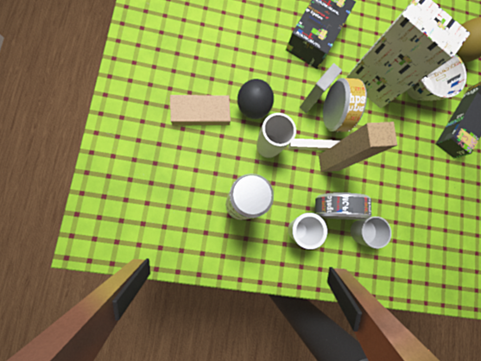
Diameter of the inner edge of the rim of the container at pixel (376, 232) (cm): 5.0 cm
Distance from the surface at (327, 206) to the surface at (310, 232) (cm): 6.2 cm
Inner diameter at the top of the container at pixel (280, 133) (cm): 4.6 cm
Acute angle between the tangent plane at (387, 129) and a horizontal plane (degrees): 0 degrees
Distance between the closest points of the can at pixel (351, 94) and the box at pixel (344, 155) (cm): 3.1 cm
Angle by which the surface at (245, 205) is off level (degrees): 1 degree
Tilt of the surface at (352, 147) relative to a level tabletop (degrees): 90 degrees
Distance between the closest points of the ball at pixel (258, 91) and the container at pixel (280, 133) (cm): 1.9 cm
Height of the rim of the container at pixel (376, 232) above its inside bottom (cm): 3.2 cm
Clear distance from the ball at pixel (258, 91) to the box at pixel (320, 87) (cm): 5.8 cm
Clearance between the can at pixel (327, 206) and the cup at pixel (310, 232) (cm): 0.6 cm
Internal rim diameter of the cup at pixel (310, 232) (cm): 4.5 cm
